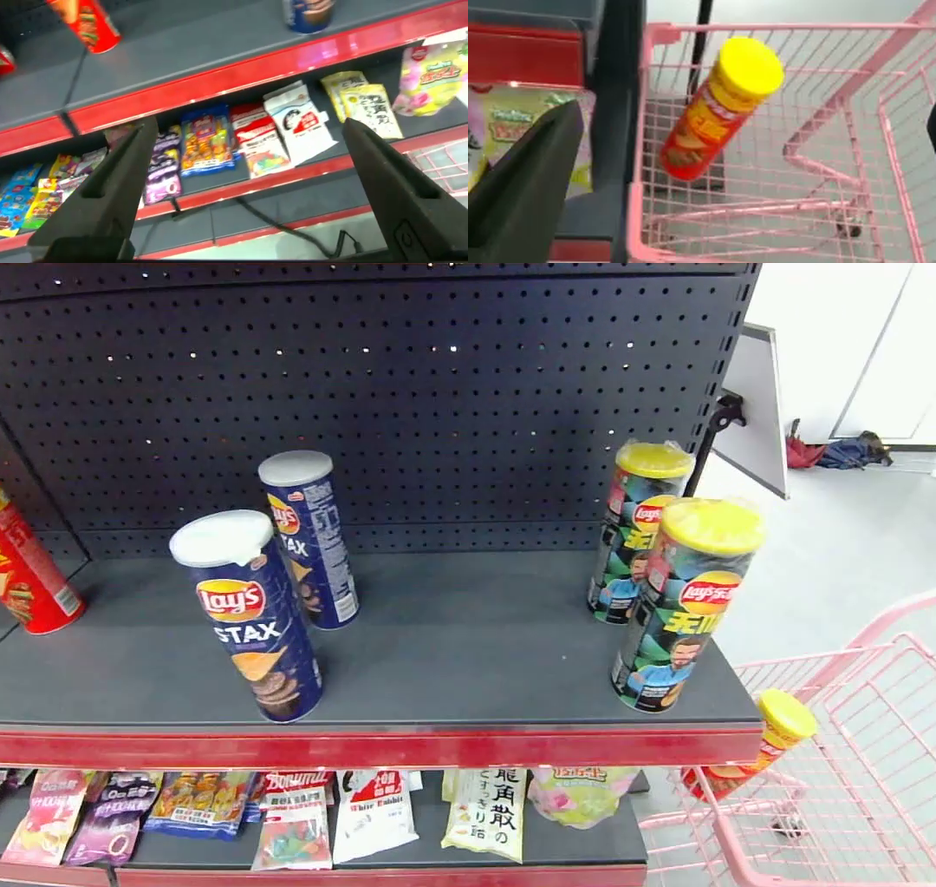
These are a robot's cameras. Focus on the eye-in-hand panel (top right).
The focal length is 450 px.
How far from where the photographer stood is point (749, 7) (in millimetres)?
1772

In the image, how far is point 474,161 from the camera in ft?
2.076

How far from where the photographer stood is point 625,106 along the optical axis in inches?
28.19

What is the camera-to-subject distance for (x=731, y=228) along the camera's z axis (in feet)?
3.806

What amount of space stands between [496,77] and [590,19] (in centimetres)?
7.1

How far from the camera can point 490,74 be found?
287 millimetres

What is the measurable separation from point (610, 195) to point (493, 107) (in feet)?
0.655

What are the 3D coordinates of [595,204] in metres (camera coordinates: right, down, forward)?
(-0.148, 0.103, 0.640)

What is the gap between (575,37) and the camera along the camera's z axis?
0.276 m

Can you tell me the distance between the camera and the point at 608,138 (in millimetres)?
693

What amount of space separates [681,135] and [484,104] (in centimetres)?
23.1

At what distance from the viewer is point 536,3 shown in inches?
10.92

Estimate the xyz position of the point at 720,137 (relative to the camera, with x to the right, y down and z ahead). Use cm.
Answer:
(2.0, 0.7, 48.7)

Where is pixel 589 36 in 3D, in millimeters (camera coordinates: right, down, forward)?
(-69, -58, 282)

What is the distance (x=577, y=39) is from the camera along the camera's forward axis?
0.276m
